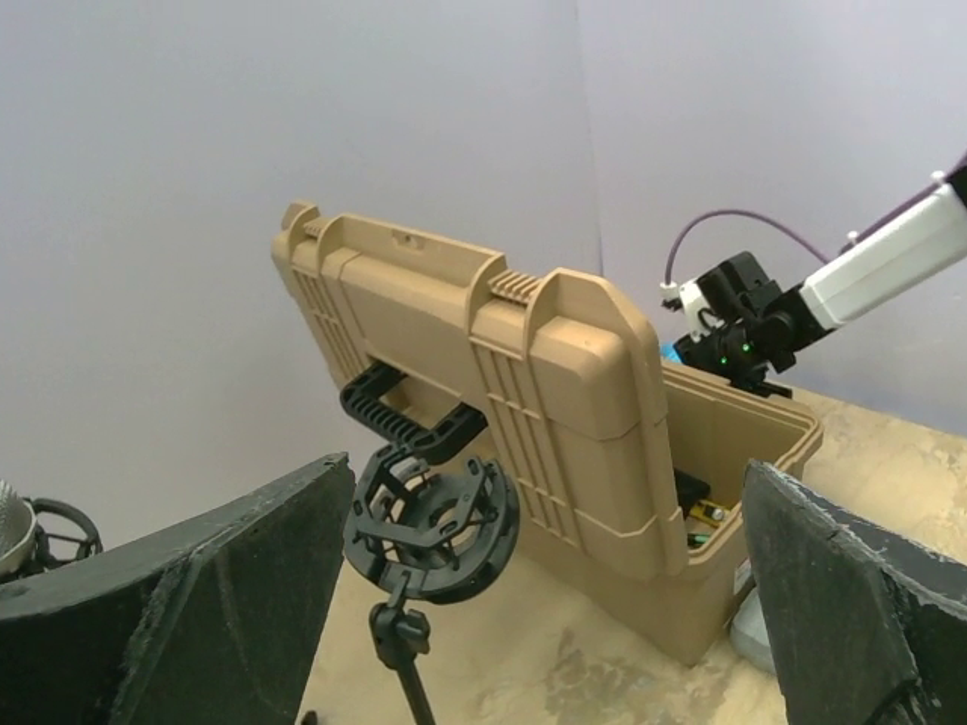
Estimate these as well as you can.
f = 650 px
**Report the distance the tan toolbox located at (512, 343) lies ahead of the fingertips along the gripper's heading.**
7.5 inches ahead.

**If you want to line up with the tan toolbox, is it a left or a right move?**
Confirmed: left.

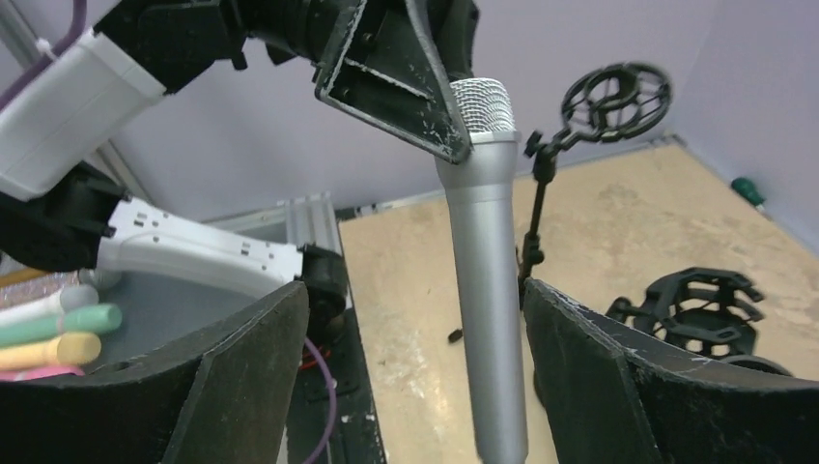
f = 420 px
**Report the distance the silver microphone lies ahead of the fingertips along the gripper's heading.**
3.3 inches ahead.

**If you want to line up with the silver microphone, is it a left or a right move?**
Confirmed: right.

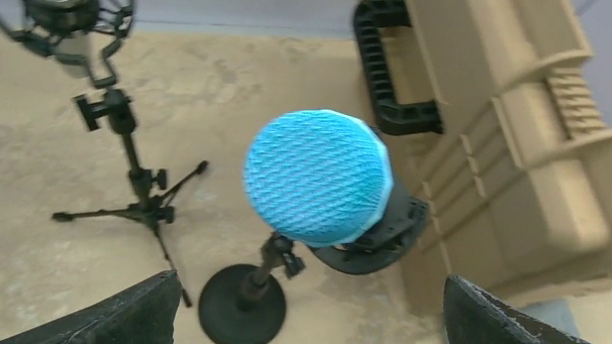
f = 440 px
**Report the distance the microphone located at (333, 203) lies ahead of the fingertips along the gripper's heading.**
0.4 inches ahead.

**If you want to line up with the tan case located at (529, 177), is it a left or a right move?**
Confirmed: right.

